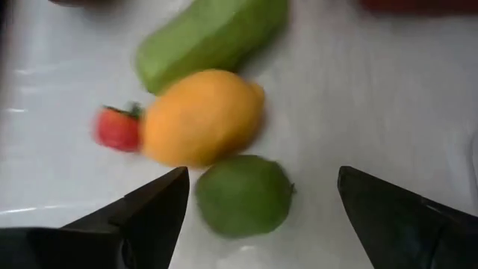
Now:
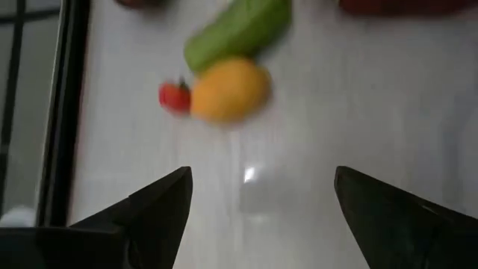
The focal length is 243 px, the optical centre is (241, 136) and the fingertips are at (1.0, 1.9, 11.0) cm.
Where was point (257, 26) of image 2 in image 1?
[244, 23]
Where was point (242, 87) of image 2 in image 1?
[222, 107]
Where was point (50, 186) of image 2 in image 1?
out of view
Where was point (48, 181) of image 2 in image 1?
out of view
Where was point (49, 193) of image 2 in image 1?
out of view
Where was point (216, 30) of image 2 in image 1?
[184, 26]
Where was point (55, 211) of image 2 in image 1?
out of view
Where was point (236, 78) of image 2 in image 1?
[214, 95]
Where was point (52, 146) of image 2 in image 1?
out of view
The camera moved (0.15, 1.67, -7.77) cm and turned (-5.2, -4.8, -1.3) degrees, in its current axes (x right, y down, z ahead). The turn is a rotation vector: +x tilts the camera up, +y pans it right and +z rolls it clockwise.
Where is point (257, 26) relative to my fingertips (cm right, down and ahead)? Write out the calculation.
In image 1: (244, 23)
Lens distortion: small
With the camera's turn undone = (244, 23) rotated by (5.2, 4.8, 1.3) degrees = (268, -5)
Shift in y = -5 - 26 = -31 px
Pixels from centre = -5 - 136 = -141 px
Depth = (focal length * move down - pixels from centre * move ahead) / shift = (243 * 1.67 - (-141) * (-7.77)) / (-31) = (405.81 - 1095.57) / (-31) = -689.76 / (-31) = 22.3 cm
Right of the camera ~ 1.5 cm
Down from the camera ~ -10.3 cm
Offset = (right, down, depth) - fingertips = (1.5, -10.3, 22.3) - (1.0, 1.9, 11.0) = (0.5, -12.2, 11.3) cm
If I closed now, would that point be between the fingertips? no
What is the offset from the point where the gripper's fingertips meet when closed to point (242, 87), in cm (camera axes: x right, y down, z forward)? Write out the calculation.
In image 1: (222, 107)
Lens distortion: small
With the camera's turn undone = (222, 107) rotated by (5.2, 4.8, 1.3) degrees = (243, 84)
Shift in y = 84 - 87 = -3 px, too small to triangulate
Depth by eye ~ 20.0 cm
Right of the camera = (x - centre x) * depth / focal length = (242 - 241) * 20.0 / 243 = 0.1 cm
Down from the camera = (y - centre y) * depth / focal length = (87 - 136) * 20.0 / 243 = -4.0 cm
Offset = (right, down, depth) - fingertips = (0.1, -4.0, 20.0) - (1.0, 1.9, 11.0) = (-0.9, -5.9, 9.0) cm
If I closed now, would that point be between the fingertips? no
